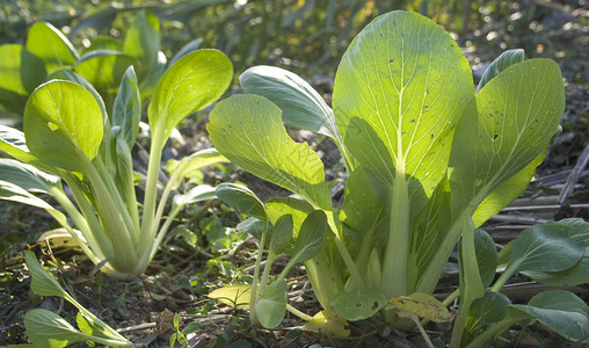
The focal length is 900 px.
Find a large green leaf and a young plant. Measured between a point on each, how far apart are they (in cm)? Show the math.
Large green leaf: pixel (402, 98), depth ≈ 65.4 cm
Young plant: pixel (276, 243), depth ≈ 69.0 cm
Offset across the image ≈ 14.3 cm
Depth offset = 69.0 − 65.4 = 3.6 cm
Total distance = √(offset across the image² + depth offset²) = √(14.3² + 3.6²) = 14.7 cm
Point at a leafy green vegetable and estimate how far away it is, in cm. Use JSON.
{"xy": [399, 158], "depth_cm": 68.0}
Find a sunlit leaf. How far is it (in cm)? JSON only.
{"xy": [63, 124], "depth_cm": 74.0}
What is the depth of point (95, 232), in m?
0.84
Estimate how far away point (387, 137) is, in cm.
67.2
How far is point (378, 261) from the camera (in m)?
0.71
